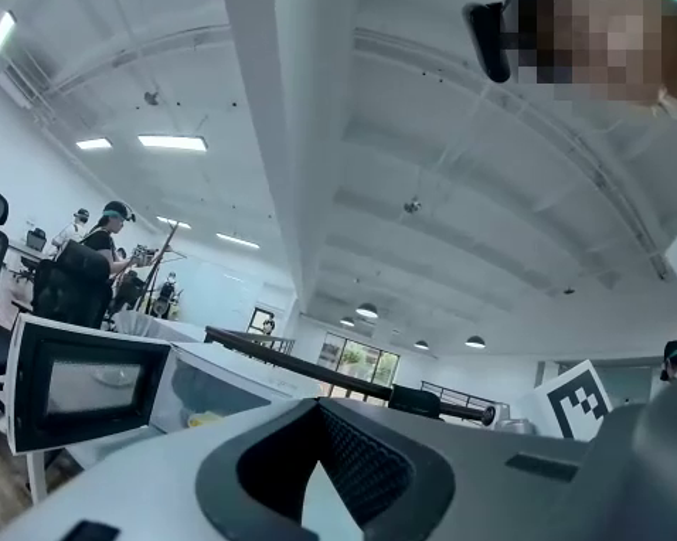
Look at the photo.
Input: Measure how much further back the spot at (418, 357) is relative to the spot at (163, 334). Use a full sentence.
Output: The depth gap between the spot at (163, 334) and the farther spot at (418, 357) is 4.59 m.
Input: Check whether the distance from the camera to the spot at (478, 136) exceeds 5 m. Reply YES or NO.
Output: NO
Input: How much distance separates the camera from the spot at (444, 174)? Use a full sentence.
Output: Measured from the camera, the spot at (444, 174) is 2.65 m away.
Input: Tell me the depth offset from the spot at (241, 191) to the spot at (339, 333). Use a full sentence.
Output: The distance from the camera to the spot at (339, 333) exceeds that to the spot at (241, 191) by 1.87 m.
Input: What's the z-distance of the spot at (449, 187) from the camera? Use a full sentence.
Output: As far as I can tell, the spot at (449, 187) is 2.78 m from the camera.
